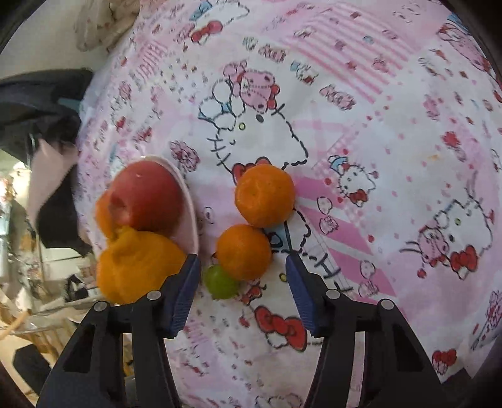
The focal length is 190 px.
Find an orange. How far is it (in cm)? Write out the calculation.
Pixel: (265, 189)
Opposite edges: (264, 163), (264, 227)
Size in the image = 227 − 163 = 64 px
Real size ≈ 4.4 cm
Depth = focal length × real size / size in the image = 190 × 4.4 / 64 = 13.1 cm
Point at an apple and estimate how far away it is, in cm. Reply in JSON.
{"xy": [145, 193], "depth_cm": 16.9}
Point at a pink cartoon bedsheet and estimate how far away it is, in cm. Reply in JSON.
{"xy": [375, 101], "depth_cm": 9.5}
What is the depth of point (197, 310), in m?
0.205
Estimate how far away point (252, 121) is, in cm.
16.1
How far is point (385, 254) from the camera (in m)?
0.101
